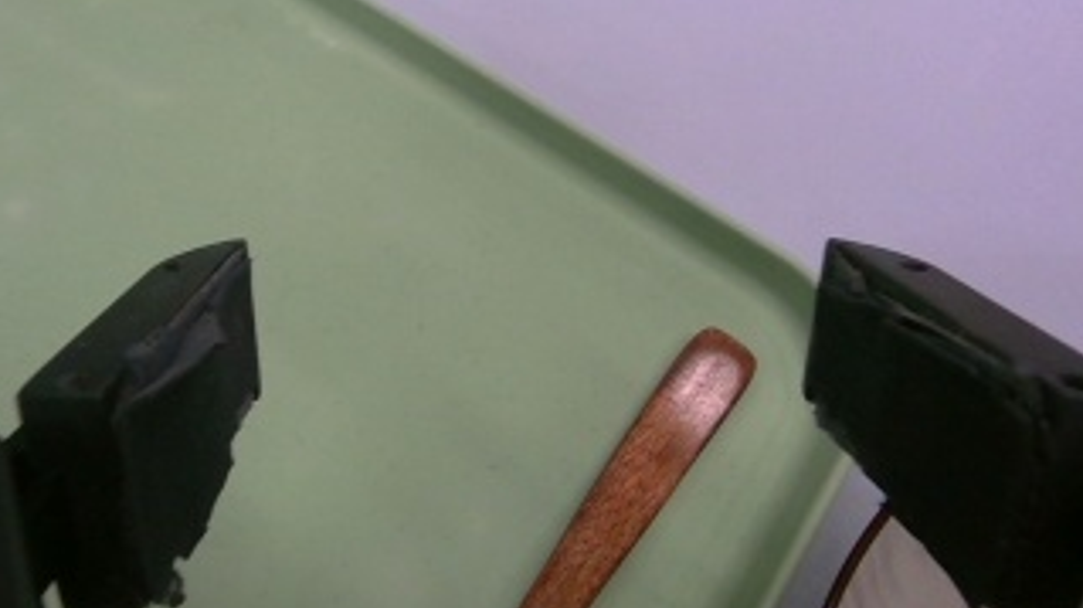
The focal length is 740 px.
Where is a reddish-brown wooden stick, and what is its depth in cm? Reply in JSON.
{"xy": [707, 375], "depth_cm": 17.0}
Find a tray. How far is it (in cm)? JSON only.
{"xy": [72, 93], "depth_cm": 21.7}
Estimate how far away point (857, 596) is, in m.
0.128
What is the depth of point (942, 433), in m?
0.075
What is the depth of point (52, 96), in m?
0.216
